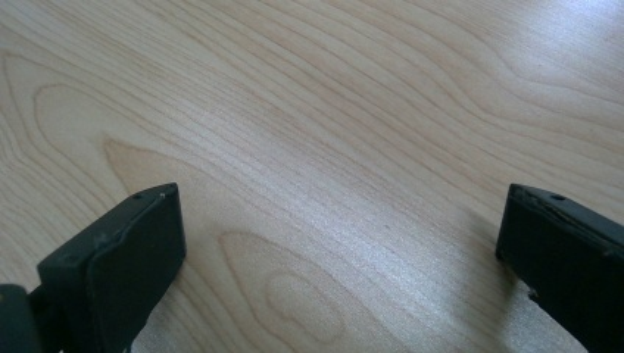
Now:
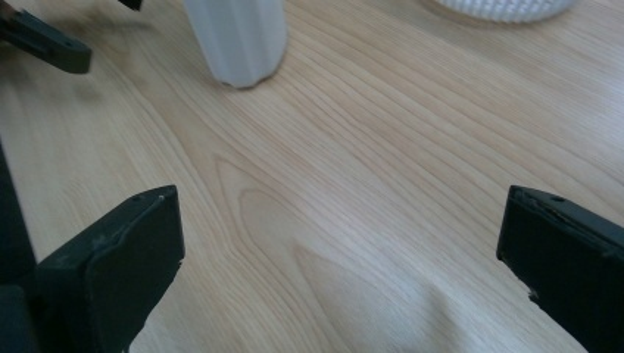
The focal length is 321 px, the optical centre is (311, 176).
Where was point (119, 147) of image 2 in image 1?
out of view
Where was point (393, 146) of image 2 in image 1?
[236, 20]
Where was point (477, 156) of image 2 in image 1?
[332, 22]
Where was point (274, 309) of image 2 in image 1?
[71, 215]
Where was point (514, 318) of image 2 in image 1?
[362, 178]
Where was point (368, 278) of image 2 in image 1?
[196, 162]
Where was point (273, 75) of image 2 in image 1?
out of view
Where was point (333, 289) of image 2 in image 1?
[151, 180]
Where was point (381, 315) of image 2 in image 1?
[209, 199]
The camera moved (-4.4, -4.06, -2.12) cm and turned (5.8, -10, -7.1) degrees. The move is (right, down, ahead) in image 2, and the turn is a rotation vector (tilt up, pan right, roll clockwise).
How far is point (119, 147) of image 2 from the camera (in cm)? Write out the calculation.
In image 1: out of view, so can't triangulate
Estimated depth: about 19.4 cm
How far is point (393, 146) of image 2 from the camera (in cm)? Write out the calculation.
In image 1: (236, 20)
Lens distortion: small
Corrected for the turn = (236, 20) rotated by (-5.8, 10, 7.1) degrees = (312, 57)
Shift in y = 57 - 146 = -89 px
Pixels from centre = 57 - 176 = -119 px
Depth = (focal length * move down - pixels from centre * move ahead) / shift = (321 * (-4.06) - (-119) * (-2.12)) / (-89) = (-1303.26 - 252.28) / (-89) = -1555.54 / (-89) = 17.5 cm
